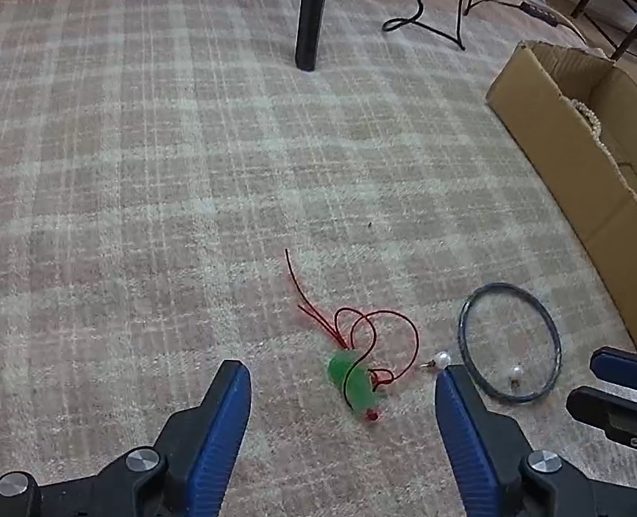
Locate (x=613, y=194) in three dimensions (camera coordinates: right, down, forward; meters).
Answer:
(0.192, -0.042, 0.249)

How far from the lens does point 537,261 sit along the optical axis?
0.266m

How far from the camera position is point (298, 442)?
180mm

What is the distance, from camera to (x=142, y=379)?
0.177 metres

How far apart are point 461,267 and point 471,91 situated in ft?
0.606

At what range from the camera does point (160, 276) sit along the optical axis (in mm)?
202

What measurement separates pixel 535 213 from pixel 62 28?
14.76 inches

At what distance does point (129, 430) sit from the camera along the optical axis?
6.45 inches

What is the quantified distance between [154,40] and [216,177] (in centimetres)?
14.0

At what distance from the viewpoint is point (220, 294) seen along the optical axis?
0.675 ft

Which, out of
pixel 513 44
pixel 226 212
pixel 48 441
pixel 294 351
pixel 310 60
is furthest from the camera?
pixel 513 44

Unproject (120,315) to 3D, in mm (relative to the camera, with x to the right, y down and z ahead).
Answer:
(-88, 25, 187)

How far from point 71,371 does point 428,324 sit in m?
0.171

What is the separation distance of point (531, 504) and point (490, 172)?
0.876 ft

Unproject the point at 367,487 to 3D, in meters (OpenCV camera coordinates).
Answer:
(0.020, 0.098, 0.176)

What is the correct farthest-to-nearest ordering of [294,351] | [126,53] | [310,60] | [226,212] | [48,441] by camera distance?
1. [310,60]
2. [126,53]
3. [226,212]
4. [294,351]
5. [48,441]

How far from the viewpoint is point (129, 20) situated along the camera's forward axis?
29.3 centimetres

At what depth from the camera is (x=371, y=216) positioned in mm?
251

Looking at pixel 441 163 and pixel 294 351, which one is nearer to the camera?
pixel 294 351

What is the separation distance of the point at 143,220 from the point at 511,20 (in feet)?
1.660

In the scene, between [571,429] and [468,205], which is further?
[468,205]

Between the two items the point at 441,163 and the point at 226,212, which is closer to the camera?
the point at 226,212

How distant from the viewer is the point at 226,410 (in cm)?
9.9
